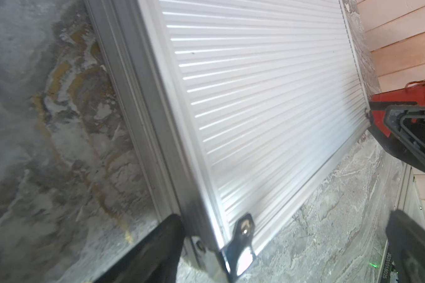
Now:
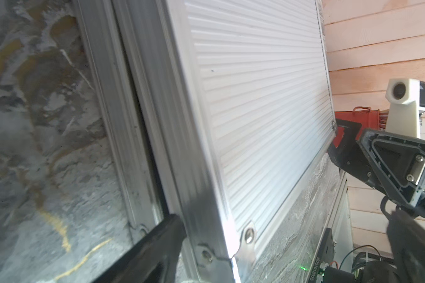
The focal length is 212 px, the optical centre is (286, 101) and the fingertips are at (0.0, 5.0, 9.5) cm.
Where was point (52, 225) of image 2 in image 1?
[114, 220]
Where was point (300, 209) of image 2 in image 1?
[359, 200]
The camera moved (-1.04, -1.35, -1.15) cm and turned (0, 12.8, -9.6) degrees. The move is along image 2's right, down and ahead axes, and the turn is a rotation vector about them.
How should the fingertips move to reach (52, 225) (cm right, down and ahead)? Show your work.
Same point in image 1: (114, 220)
Lens distortion: small
Corrected for the turn = (114, 220) rotated by (0, -12.8, 9.6) degrees = (-9, 209)
Shift in x = -9 - 52 = -61 px
Pixels from centre = -9 - 286 = -295 px
Depth = (focal length * move right - pixels from centre * move ahead) / shift = (212 * (-1.04) - (-295) * (-1.15)) / (-61) = (-220.48 - 339.25) / (-61) = -559.73 / (-61) = 9.2 cm
Right of the camera: about -10.2 cm
Down from the camera: about 5.1 cm
From the fingertips = (right, down, depth) - fingertips = (-10.2, 5.1, 9.2) - (0.0, 5.0, 9.5) = (-10.2, 0.1, -0.3) cm
Between the fingers? no
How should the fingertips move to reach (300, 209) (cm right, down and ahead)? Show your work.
Same point in image 1: (359, 200)
Lens distortion: small
Corrected for the turn = (359, 200) rotated by (0, -12.8, 9.6) degrees = (293, 202)
Shift in x = 293 - 300 = -7 px, too small to triangulate
Depth by eye: about 34.0 cm
Right of the camera: about 2.3 cm
Down from the camera: about 16.2 cm
From the fingertips = (right, down, depth) - fingertips = (2.3, 16.2, 34.0) - (0.0, 5.0, 9.5) = (2.3, 11.2, 24.5) cm
Between the fingers? no
